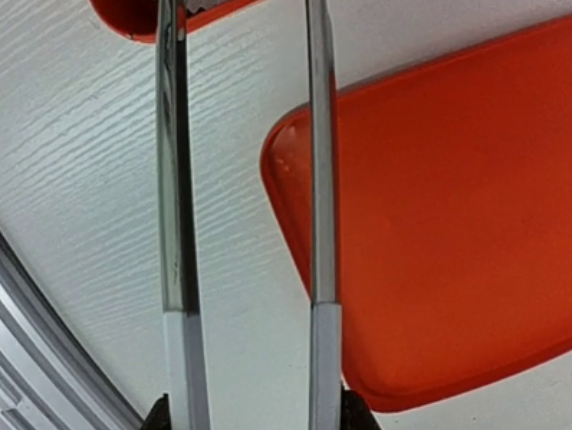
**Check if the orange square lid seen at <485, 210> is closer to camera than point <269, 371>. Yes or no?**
Yes.

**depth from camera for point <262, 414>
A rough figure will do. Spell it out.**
Twenty-nine centimetres.

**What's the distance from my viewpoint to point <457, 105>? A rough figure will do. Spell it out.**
Twenty centimetres.

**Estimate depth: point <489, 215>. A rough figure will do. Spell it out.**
Twenty-three centimetres.

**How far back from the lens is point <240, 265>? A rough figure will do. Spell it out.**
Twenty-four centimetres.

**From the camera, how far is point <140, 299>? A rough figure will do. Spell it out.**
Twenty-five centimetres.

